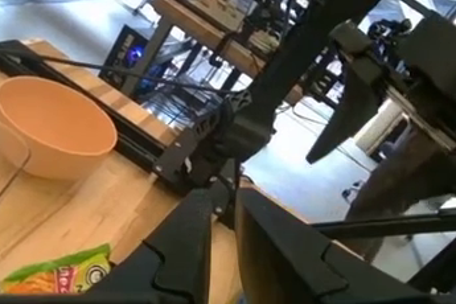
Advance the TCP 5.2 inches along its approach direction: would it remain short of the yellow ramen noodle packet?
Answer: Yes.
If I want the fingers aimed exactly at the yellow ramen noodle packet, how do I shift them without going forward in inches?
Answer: 4.4 inches to the left, 7.2 inches down.
